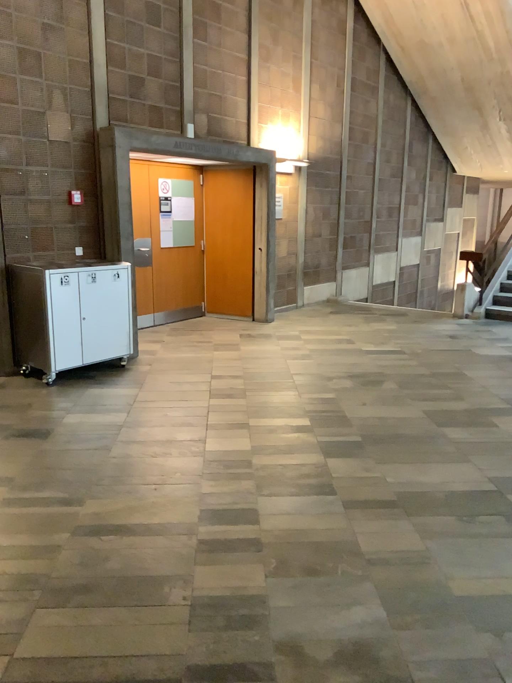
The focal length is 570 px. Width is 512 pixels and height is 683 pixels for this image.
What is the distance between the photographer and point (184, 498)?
9.94ft

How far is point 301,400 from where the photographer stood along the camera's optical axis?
15.0 feet

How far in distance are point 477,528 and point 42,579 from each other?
6.60ft

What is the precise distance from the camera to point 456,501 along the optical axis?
302 centimetres

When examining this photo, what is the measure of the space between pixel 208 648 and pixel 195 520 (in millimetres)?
843

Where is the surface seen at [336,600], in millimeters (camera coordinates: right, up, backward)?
(313, -1034, -2250)

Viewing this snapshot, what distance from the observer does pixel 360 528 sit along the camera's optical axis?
2766 millimetres

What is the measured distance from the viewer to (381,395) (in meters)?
4.72

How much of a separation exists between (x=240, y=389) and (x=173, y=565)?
7.93 feet

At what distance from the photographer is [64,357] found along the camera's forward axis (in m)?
4.91

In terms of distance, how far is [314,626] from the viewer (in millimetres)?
2109

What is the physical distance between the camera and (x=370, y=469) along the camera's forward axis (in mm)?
3395

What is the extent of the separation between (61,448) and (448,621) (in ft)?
8.27

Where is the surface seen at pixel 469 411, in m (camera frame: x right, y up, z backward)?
(1.64, -0.55, -4.38)

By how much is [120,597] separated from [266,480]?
1.17m

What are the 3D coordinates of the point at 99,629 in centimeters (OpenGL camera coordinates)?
(-59, -107, -210)

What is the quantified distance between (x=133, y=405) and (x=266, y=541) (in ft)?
6.84

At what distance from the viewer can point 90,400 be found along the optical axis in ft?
14.9
